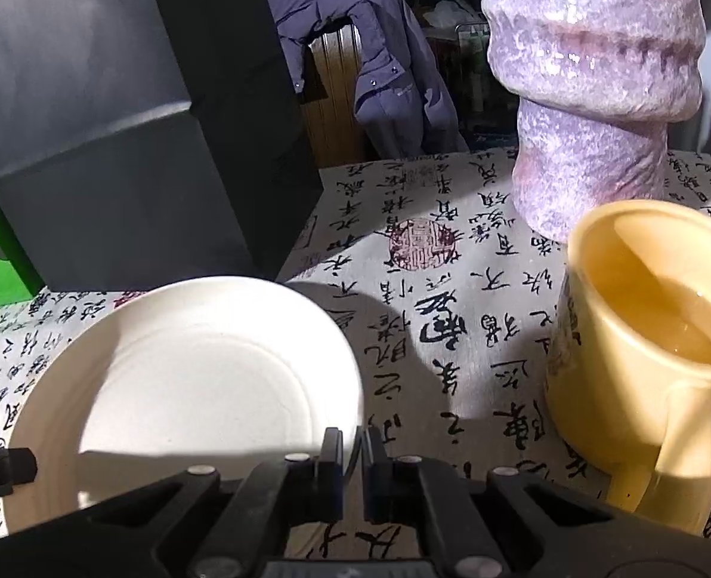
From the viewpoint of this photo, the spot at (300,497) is 9 cm away.
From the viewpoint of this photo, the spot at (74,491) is 16 cm away.
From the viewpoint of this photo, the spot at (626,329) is 12 cm away.
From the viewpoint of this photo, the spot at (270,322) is 21 cm away.
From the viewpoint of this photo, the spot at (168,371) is 21 cm away.
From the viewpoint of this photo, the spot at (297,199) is 33 cm away.
